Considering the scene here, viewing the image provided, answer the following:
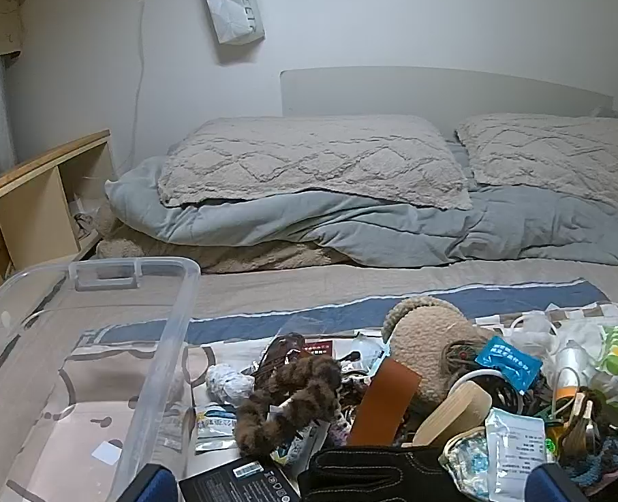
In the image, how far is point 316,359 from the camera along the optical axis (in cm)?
42.4

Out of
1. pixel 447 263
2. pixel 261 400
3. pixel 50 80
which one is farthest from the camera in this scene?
pixel 50 80

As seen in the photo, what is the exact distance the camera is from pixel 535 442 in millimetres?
295

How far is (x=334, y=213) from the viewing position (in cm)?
84.2

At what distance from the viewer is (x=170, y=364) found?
29.4 cm

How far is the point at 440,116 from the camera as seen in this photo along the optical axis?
1195 mm

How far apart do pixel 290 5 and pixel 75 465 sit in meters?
1.198

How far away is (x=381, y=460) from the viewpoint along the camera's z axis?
31.1cm

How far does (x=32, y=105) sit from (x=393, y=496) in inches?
57.93

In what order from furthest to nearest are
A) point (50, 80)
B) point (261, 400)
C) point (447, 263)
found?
point (50, 80)
point (447, 263)
point (261, 400)

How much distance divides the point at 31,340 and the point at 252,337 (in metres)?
0.457

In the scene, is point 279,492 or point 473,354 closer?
point 279,492

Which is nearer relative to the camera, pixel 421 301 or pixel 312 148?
pixel 421 301

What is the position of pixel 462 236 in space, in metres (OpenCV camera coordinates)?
(0.312, -0.039, 0.822)

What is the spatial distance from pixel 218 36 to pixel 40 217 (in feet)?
2.148

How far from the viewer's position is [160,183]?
877mm

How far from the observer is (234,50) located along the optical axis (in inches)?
44.18

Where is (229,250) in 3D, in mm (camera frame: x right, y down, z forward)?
(-165, -5, 869)

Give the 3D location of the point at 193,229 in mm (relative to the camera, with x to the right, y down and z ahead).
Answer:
(-230, -49, 822)

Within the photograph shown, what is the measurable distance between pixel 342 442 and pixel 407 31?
115.0 centimetres

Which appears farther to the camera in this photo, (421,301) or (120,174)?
(120,174)

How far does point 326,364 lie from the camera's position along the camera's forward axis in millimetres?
405

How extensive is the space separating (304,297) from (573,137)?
80.8cm
